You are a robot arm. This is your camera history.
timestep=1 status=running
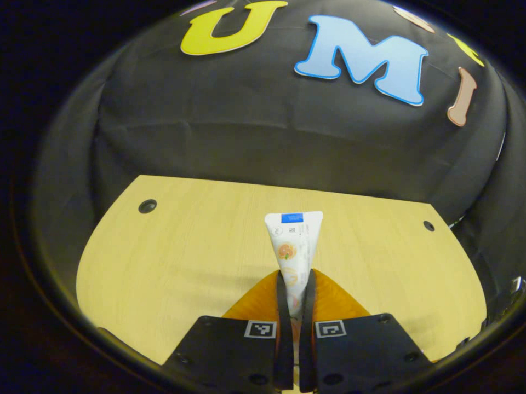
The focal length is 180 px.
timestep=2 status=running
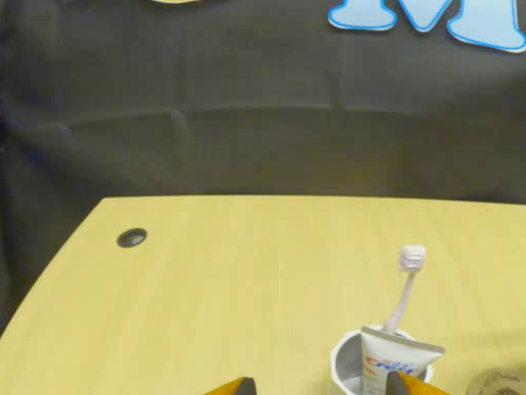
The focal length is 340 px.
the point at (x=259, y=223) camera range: 61.8 cm
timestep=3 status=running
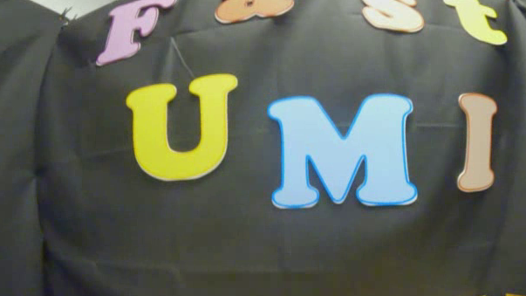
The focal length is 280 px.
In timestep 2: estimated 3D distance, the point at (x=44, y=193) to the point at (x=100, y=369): 72.0 cm
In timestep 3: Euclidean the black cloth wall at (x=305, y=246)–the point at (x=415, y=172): 40.3 cm
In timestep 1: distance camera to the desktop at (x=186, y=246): 34.5 cm
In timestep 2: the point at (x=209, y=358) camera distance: 34.5 cm
